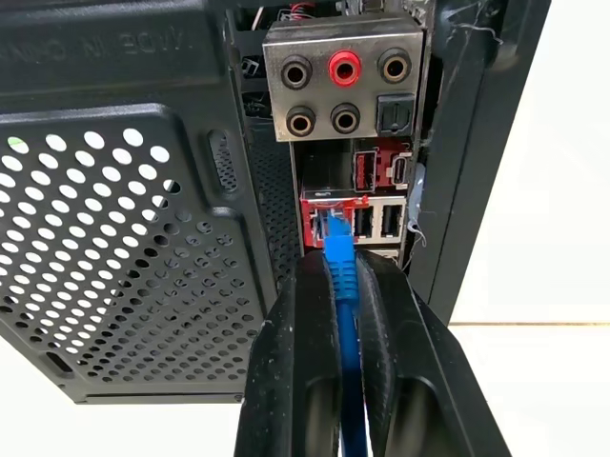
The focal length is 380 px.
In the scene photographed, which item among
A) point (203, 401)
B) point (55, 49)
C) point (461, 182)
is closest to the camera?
point (55, 49)

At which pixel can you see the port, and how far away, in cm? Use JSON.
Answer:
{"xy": [323, 219], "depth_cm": 11.8}

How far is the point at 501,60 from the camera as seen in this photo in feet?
0.281

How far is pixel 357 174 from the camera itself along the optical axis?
10.9 cm

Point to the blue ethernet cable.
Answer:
(345, 287)

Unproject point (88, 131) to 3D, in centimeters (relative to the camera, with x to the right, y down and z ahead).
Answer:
(-5.4, -2.5, 9.5)

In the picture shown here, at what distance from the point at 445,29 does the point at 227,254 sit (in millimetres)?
89

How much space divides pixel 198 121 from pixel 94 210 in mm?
47

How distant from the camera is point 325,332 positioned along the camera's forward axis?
2.53 inches

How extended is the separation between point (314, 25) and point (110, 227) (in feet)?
0.277

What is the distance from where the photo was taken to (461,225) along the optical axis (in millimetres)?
119

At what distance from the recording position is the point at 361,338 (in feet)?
0.256

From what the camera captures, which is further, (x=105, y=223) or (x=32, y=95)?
(x=105, y=223)

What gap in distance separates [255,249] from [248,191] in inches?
0.91

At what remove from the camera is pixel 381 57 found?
8.7 cm

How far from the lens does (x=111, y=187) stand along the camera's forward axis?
107mm

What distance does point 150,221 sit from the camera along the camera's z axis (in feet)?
0.380

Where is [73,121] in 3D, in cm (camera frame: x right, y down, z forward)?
(-5.7, -2.7, 9.4)

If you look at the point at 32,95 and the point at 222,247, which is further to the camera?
the point at 222,247
